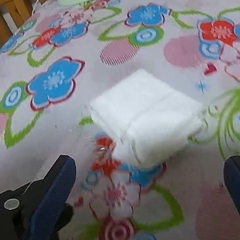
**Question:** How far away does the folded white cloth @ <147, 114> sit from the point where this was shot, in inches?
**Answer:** About 6.7 inches

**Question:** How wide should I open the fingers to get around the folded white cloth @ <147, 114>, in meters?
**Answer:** About 0.072 meters

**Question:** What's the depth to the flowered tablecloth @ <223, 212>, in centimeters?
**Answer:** About 13.5 centimeters

